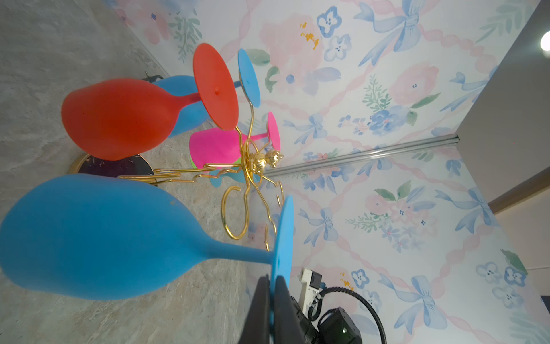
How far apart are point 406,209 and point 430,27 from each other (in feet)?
1.93

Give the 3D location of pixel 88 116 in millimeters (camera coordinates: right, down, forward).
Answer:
(-184, -57, 195)

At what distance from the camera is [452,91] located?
0.66m

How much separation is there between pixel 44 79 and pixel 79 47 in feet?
0.31

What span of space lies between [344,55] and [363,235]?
631 mm

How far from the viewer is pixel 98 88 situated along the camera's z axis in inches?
7.79

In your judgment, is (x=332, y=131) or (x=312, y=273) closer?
(x=312, y=273)

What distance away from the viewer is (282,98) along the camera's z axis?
2.207 feet

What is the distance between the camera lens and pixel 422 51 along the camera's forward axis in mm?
547

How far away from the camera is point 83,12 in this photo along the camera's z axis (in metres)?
0.37

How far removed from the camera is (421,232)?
738mm

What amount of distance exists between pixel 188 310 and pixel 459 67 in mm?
1015

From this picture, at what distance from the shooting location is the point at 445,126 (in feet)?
2.60

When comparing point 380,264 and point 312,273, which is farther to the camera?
point 380,264

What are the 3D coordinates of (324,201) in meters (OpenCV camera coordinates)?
(0.259, 0.112, 0.922)

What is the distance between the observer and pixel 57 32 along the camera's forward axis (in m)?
0.32

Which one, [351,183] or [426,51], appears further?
[351,183]

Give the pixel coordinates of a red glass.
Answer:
(119, 119)
